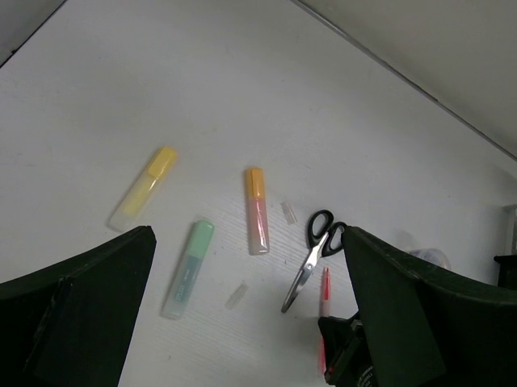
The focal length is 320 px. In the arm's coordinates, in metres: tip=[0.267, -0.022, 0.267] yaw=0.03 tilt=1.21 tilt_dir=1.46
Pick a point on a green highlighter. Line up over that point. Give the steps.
Green highlighter: pixel (182, 286)
Going straight down, the gripper lands at: (184, 269)
Error right in the picture ≈ -0.002 m
Error up in the picture ≈ -0.020 m
Picture right, in the arm's axes = (cos(yaw), sin(yaw)) = (cos(0.03), sin(0.03)) = (1.000, 0.030)
Picture up, in the arm's axes = (-sin(yaw), cos(yaw)) = (-0.030, 1.000)
Move = error right · picture right + error up · picture up = -0.002 · (1.000, 0.030) + (-0.020) · (-0.030, 1.000) = (-0.001, -0.020) m
Target = tip + move = (0.267, -0.022) + (-0.001, -0.020) = (0.266, -0.042) m
Distance to move = √((-0.001)² + (-0.020)²) = 0.02002 m
Lined up already (within 0.02 m)? 0.02002 ≥ 0.02, so no
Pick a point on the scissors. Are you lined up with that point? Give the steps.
Scissors: pixel (320, 241)
Going straight down, the gripper lands at: (184, 269)
Error right in the picture ≈ 0.187 m
Error up in the picture ≈ 0.042 m
Picture right, in the arm's axes = (cos(yaw), sin(yaw)) = (cos(0.03), sin(0.03)) = (1.000, 0.030)
Picture up, in the arm's axes = (-sin(yaw), cos(yaw)) = (-0.030, 1.000)
Move = error right · picture right + error up · picture up = 0.187 · (1.000, 0.030) + 0.042 · (-0.030, 1.000) = (0.186, 0.048) m
Target = tip + move = (0.267, -0.022) + (0.186, 0.048) = (0.453, 0.026) m
Distance to move = √(0.186² + 0.048²) = 0.192 m
Lined up (within 0.02 m)? 0.192 ≥ 0.02, so no
